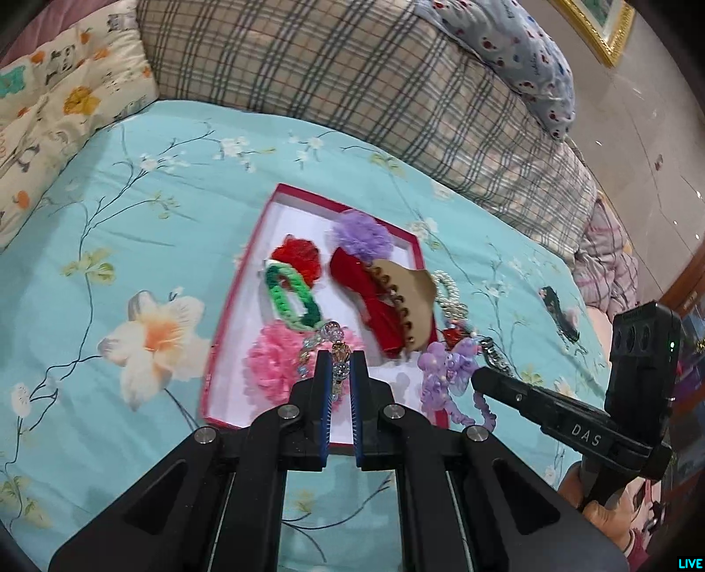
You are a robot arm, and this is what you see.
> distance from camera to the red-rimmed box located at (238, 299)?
0.238 meters
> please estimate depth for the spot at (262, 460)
0.058 meters
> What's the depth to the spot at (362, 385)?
0.095 meters
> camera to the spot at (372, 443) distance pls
0.069 meters
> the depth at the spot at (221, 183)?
0.313 meters
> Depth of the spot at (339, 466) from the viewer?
0.179 meters
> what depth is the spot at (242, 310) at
0.237 meters
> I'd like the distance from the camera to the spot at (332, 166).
0.400 meters
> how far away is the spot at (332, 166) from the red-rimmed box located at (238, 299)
0.273 meters
